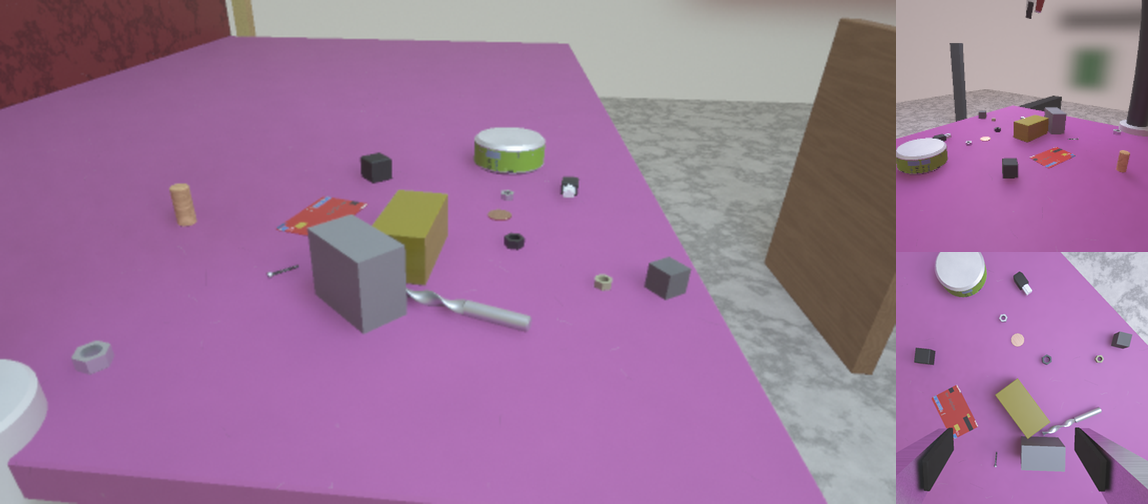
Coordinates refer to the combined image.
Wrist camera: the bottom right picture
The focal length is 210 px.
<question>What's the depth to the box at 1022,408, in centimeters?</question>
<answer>34.3 cm</answer>
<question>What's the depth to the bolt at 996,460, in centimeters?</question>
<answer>37.9 cm</answer>
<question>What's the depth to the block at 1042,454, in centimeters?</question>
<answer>33.0 cm</answer>
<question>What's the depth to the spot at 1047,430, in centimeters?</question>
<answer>37.9 cm</answer>
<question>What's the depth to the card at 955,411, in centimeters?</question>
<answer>38.2 cm</answer>
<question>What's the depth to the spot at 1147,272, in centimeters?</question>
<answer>129.8 cm</answer>
